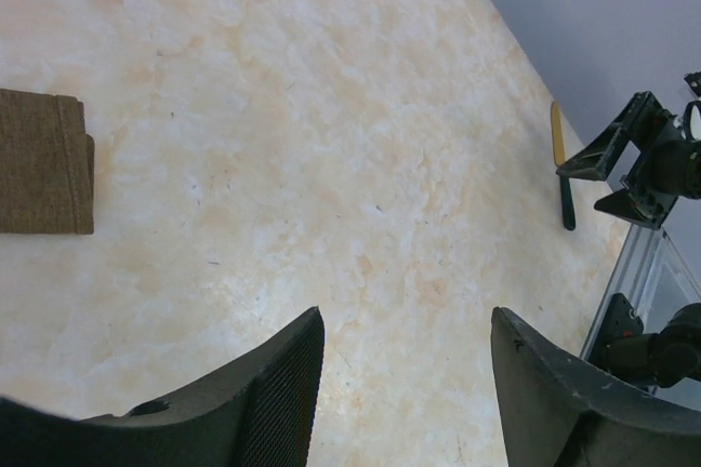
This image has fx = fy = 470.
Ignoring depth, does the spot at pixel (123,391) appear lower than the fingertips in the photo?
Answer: Yes.
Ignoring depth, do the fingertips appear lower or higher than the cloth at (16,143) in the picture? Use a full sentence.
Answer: The fingertips are lower in the picture.
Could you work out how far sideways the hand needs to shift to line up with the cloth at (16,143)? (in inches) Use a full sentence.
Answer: The left/right gap between the gripper fingers and the cloth measures 8.5 inches left.
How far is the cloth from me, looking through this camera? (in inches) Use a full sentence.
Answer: Along the camera's viewing axis, the cloth is 10.0 inches out.
